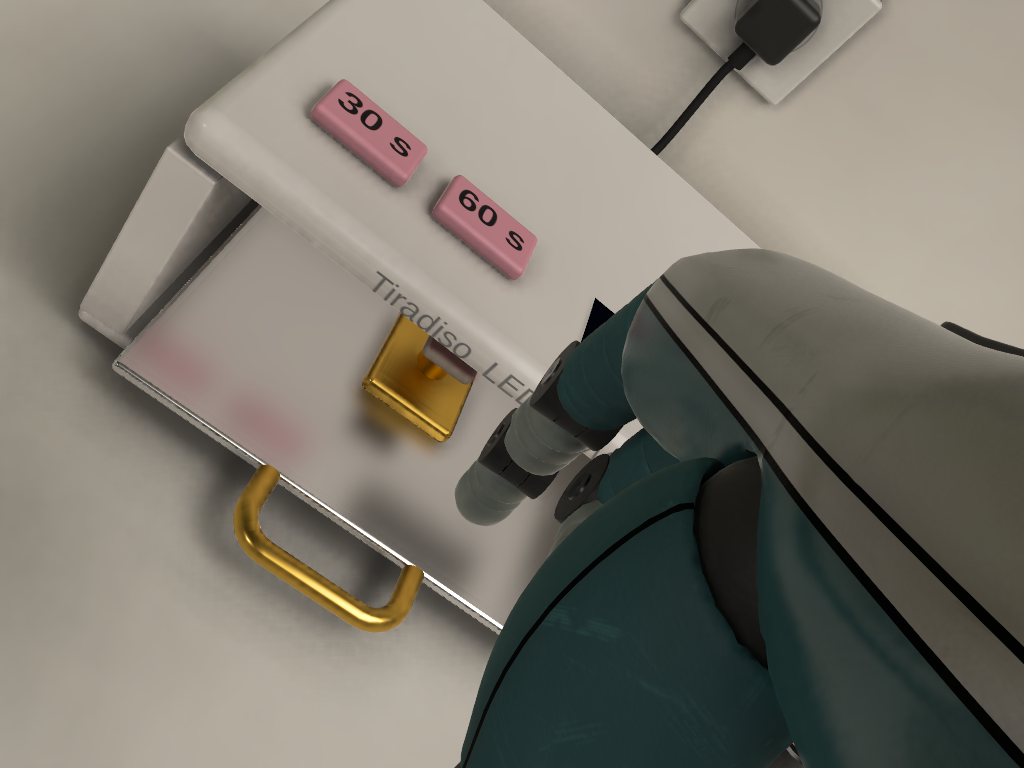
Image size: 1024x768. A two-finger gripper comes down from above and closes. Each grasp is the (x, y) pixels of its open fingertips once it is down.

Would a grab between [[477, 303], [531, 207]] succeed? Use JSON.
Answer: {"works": true}

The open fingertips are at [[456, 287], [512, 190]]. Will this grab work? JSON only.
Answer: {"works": true}

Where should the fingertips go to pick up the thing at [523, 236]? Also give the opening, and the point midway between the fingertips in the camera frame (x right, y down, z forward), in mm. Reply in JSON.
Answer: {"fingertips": [[450, 272], [499, 187]], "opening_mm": 54, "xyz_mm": [-11, -49, 297]}

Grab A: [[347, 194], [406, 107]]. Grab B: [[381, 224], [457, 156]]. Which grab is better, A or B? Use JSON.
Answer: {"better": "A", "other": "slips"}

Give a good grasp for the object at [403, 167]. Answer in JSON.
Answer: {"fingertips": [[325, 186], [416, 107]]}

